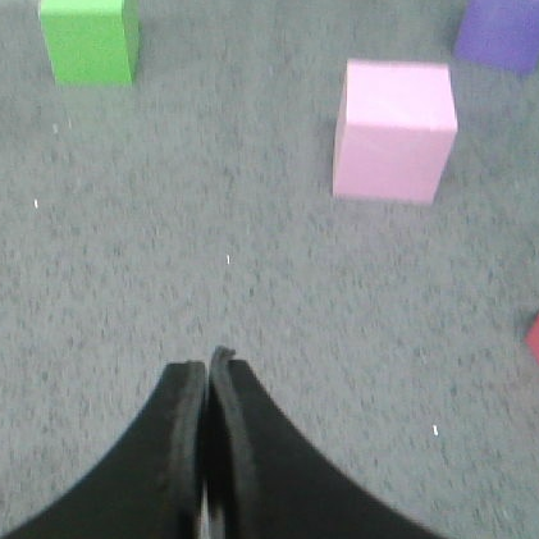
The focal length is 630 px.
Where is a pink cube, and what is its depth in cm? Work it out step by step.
Pixel: (397, 128)
Edges: (390, 199), (402, 63)
Size in the image = sqrt((402 - 390)**2 + (199 - 63)**2) = 137 px
Real size ~ 8.4 cm
Depth = focal length * real size / size in the image = 630 * 8.4 / 137 = 38.6 cm
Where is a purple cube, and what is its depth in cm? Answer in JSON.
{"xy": [510, 16], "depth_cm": 45.8}
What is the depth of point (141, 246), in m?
0.39
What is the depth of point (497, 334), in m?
0.34
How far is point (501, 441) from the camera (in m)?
0.30
